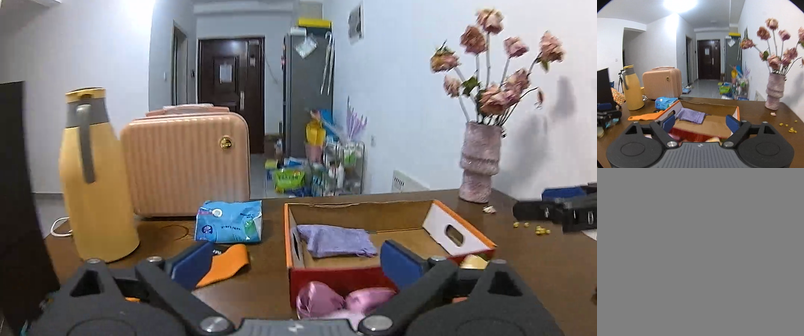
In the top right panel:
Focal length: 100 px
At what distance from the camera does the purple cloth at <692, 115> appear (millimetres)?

472 millimetres.

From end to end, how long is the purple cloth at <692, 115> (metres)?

0.130 metres.

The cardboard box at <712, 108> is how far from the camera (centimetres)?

49.9 centimetres.

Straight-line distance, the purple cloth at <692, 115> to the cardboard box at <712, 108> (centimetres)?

11.1 centimetres.

